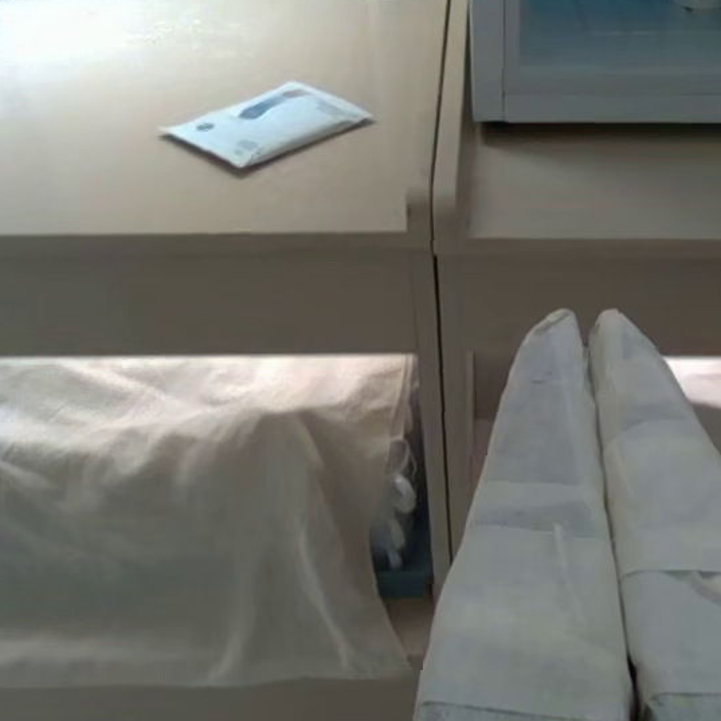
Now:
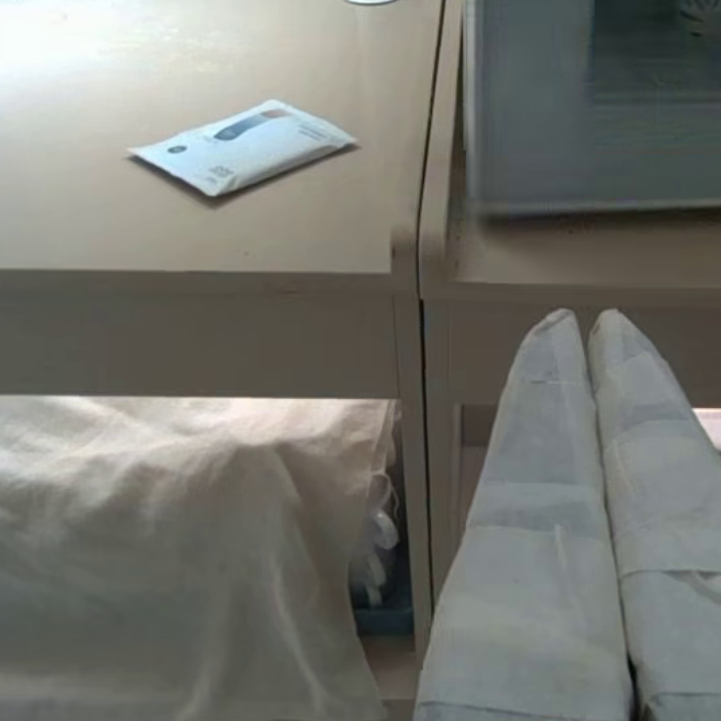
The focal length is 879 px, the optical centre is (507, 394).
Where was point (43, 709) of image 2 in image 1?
[83, 669]
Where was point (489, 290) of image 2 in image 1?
[498, 245]
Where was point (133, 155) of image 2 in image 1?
[165, 133]
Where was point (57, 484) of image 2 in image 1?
[93, 453]
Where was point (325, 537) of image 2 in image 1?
[347, 501]
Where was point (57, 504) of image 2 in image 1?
[93, 472]
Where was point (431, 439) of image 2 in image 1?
[447, 392]
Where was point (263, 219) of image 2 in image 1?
[287, 186]
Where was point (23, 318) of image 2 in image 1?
[69, 281]
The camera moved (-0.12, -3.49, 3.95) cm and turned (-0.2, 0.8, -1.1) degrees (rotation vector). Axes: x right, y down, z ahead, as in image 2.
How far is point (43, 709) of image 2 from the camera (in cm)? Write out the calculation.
Same point in image 1: (83, 669)
Lens distortion: small
Without the rotation = (83, 669) rotated by (0.2, -0.8, 1.1) degrees = (63, 659)
Parallax in y = 659 - 709 = -50 px
Pixels from centre = 659 - 394 = 265 px
Depth = (focal length * move down - pixels from centre * move ahead) / parallax = (879 * (-3.49) - 265 * 3.95) / (-50) = (-3067.71 - 1046.75) / (-50) = -4114.46 / (-50) = 82.3 cm
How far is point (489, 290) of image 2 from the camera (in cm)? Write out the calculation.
Same point in image 1: (498, 245)
Lens distortion: small
Without the rotation = (498, 245) rotated by (0.2, -0.8, 1.1) degrees = (489, 242)
Parallax in y = 242 - 290 = -48 px
Pixels from centre = 242 - 394 = -152 px
Depth = (focal length * move down - pixels from centre * move ahead) / parallax = (879 * (-3.49) - (-152) * 3.95) / (-48) = (-3067.71 - (-600.4)) / (-48) = -2467.31 / (-48) = 51.4 cm
